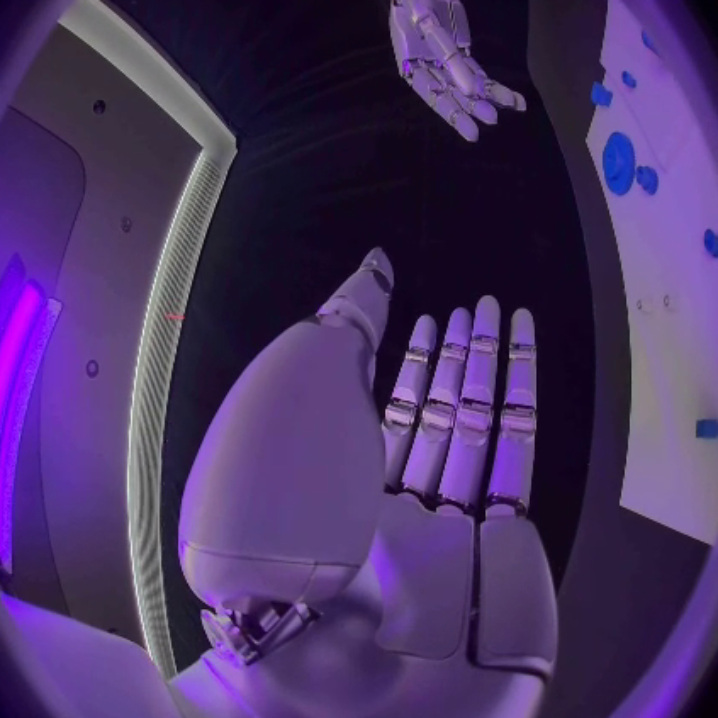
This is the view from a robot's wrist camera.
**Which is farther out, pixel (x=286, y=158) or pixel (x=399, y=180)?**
pixel (x=286, y=158)

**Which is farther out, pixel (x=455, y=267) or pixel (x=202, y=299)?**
pixel (x=202, y=299)

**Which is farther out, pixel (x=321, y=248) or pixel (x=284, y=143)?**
pixel (x=284, y=143)

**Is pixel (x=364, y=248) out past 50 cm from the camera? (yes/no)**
yes

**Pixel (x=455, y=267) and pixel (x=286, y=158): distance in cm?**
96.4

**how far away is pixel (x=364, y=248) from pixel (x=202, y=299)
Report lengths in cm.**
84.5

